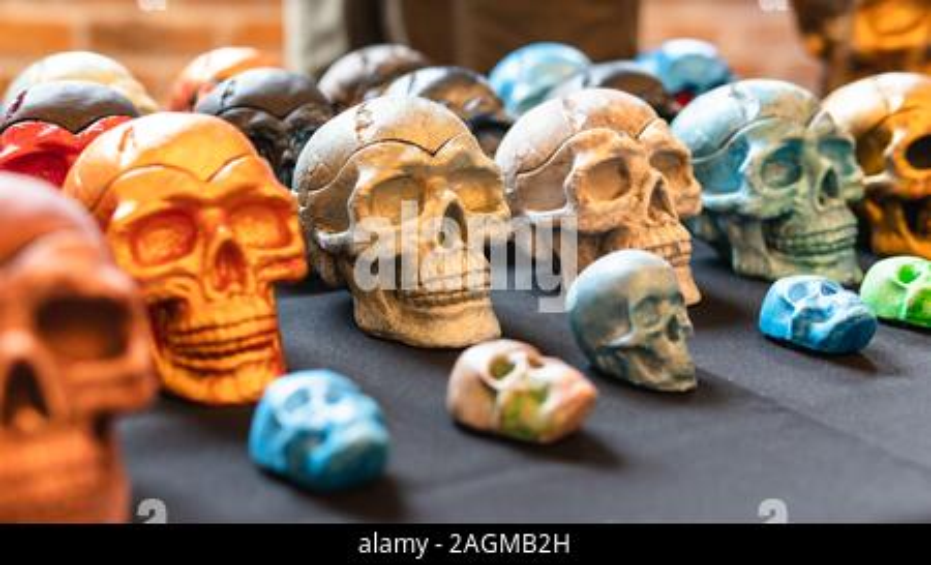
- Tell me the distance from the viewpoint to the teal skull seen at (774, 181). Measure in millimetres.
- Roughly 1104 millimetres from the viewpoint.
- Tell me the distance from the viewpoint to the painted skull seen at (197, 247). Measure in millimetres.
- Roughly 891 millimetres from the viewpoint.
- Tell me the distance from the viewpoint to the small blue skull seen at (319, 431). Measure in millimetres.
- Roughly 806 millimetres from the viewpoint.
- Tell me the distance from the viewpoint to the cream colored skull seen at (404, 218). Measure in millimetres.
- Roughly 981 millimetres from the viewpoint.
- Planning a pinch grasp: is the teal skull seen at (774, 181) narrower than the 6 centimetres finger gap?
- No.
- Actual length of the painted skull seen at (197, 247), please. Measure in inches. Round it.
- I'd put the painted skull seen at (197, 247) at 6 inches.
